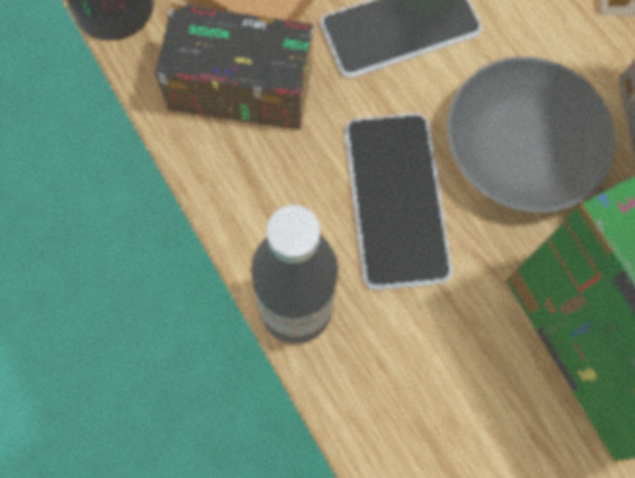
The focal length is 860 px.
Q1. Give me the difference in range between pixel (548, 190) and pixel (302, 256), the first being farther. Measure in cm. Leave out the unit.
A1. 24.2

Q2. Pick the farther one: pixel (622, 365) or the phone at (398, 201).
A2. phone at (398, 201)

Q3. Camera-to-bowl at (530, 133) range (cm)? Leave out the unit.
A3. 76.6

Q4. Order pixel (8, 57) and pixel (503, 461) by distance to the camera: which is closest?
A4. pixel (503, 461)

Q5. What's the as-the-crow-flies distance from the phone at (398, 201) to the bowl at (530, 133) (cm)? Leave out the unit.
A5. 13.8

